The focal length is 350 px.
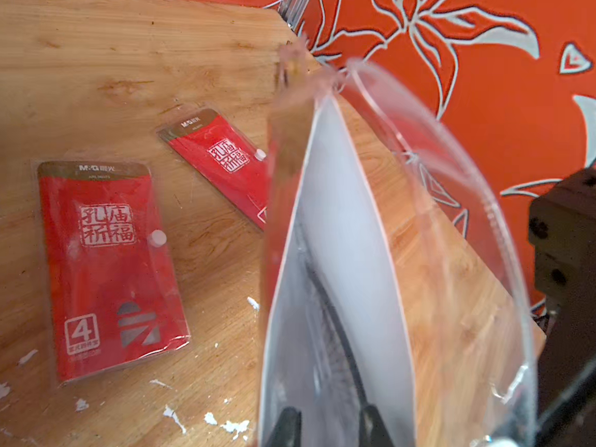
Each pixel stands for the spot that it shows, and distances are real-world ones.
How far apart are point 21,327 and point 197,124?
0.238 meters

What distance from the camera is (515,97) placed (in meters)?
0.508

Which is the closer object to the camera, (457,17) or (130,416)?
(130,416)

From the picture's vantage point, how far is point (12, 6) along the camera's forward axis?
1.212 ft

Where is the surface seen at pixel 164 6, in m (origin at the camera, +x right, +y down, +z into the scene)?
(-0.179, -0.277, 0.494)

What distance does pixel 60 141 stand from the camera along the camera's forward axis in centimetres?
31.7

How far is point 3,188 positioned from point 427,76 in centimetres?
58.0

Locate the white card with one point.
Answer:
[352,247]

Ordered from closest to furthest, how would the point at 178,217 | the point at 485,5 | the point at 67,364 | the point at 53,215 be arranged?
the point at 67,364
the point at 53,215
the point at 178,217
the point at 485,5

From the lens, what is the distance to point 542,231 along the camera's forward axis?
4.67 inches

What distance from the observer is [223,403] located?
262mm

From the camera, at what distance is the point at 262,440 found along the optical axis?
0.297ft

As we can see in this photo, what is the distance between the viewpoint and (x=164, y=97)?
404 mm

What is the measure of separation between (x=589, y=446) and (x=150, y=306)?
0.854 feet

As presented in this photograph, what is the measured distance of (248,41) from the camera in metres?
0.552

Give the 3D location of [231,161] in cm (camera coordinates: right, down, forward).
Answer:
(-7.0, -6.4, 38.8)

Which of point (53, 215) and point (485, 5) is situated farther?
point (485, 5)

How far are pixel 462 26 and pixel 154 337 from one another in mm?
581
